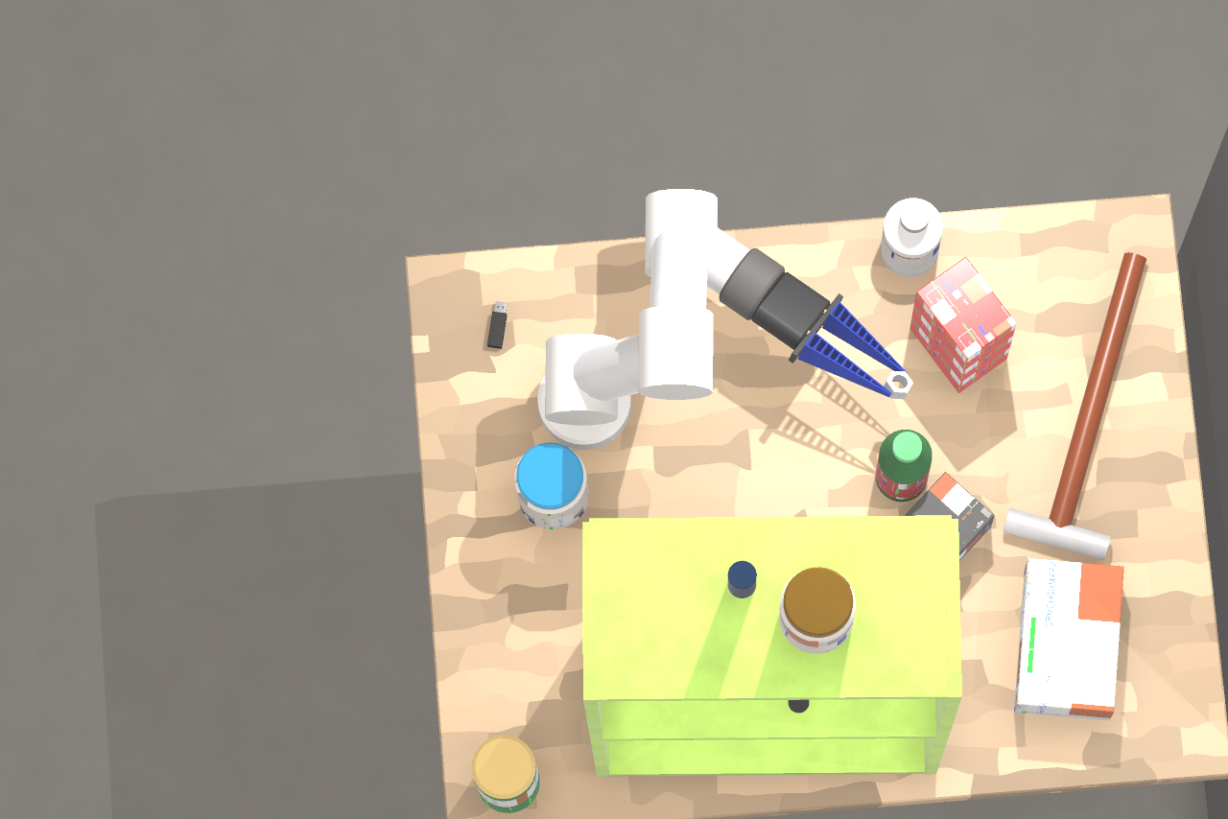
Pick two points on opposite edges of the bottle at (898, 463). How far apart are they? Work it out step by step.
Physical span: about 5.4 cm
Edge pixels: (878, 460), (929, 470)
Span in the image = sqrt((929 - 878)^2 + (470 - 460)^2) = 52 px
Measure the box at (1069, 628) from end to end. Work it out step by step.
Physical span: about 16.2 cm
Edge pixels: (1063, 716), (1075, 562)
Span in the image = sqrt((1075 - 1063)^2 + (716 - 562)^2) = 154 px
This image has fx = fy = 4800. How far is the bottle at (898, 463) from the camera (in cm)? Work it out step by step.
Depth = focal length * physical span / span in the image = 4800 * 5.4 / 52 = 498.5 cm
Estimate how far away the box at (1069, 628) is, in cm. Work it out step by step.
Depth = focal length * physical span / span in the image = 4800 * 16.2 / 154 = 504.9 cm
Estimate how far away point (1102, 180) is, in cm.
579.9
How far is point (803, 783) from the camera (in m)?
5.03
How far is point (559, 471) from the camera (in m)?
4.99
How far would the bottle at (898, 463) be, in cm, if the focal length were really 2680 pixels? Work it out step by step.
Depth = focal length * physical span / span in the image = 2680 * 5.4 / 52 = 278.3 cm
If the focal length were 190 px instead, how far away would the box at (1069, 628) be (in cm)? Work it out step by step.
Depth = focal length * physical span / span in the image = 190 * 16.2 / 154 = 20.0 cm
